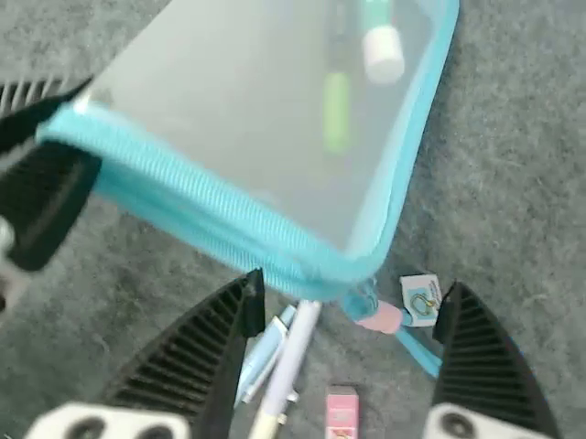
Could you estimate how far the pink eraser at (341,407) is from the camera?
22.3 cm.
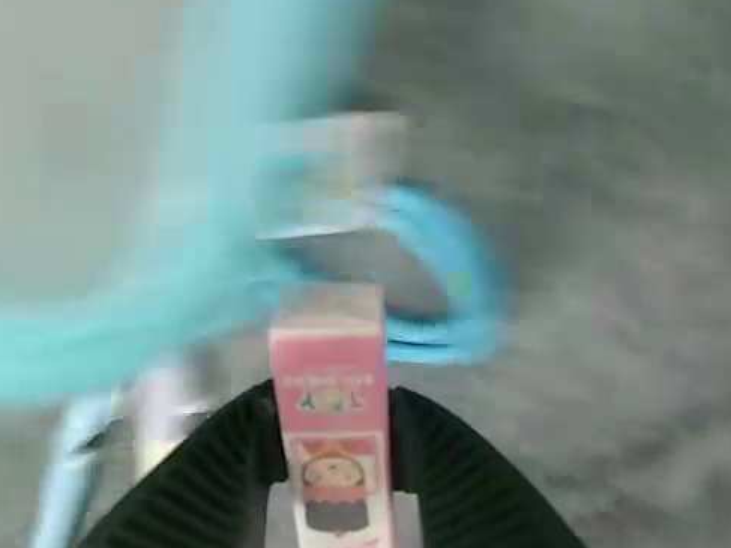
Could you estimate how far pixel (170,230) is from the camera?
18.3 cm.
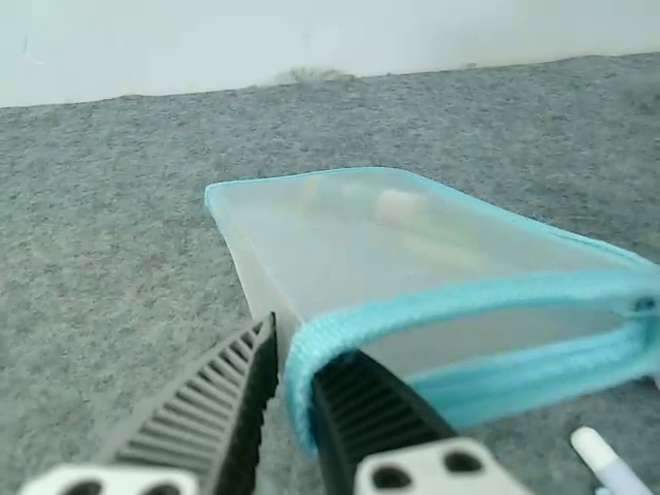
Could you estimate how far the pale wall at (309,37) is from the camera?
40.0 cm.
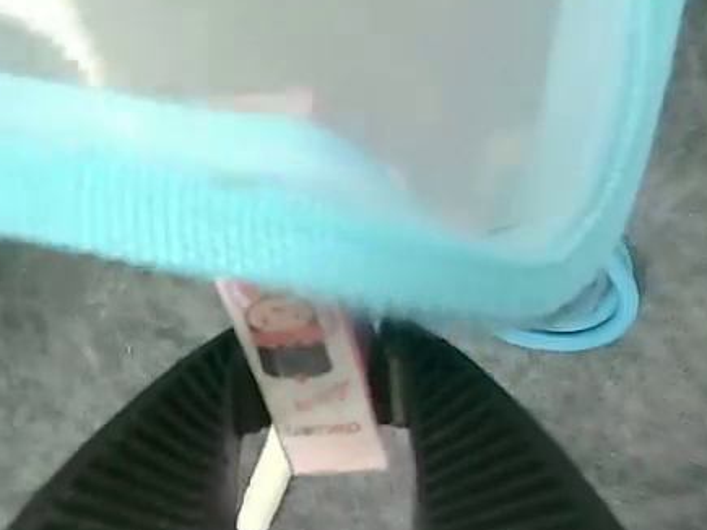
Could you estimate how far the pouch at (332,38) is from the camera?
19.0 cm.
